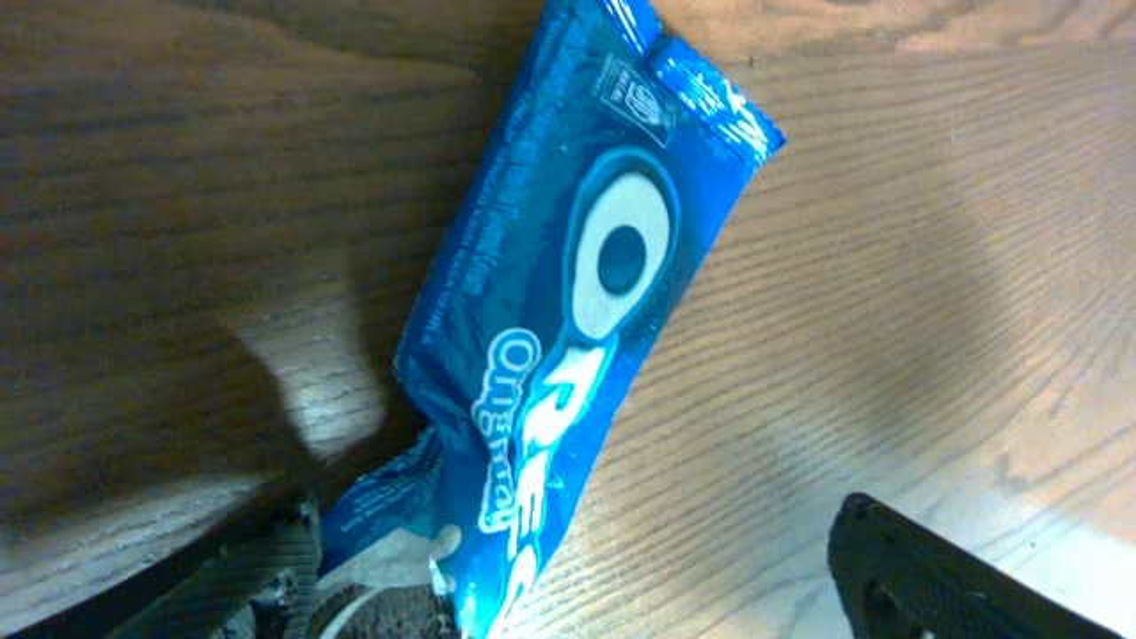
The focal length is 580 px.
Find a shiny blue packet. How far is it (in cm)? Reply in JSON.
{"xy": [632, 142], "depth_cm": 9.6}
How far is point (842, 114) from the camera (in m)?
0.167
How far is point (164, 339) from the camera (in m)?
0.092
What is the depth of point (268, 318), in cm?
10.0
